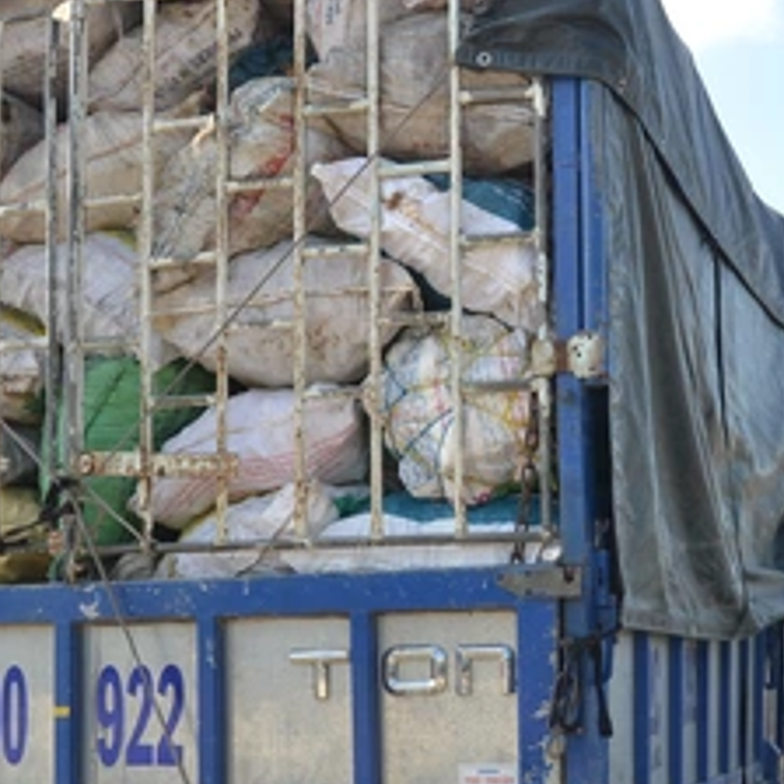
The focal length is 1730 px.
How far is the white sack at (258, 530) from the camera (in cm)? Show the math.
Edges: (158, 567), (336, 506)
Physical size: about 41.0 cm
Apparent size = sqrt((336 - 158)^2 + (567 - 506)^2) = 188 px
Depth = focal length * physical size / apparent size = 1730 * 41.0 / 188 = 377.3 cm
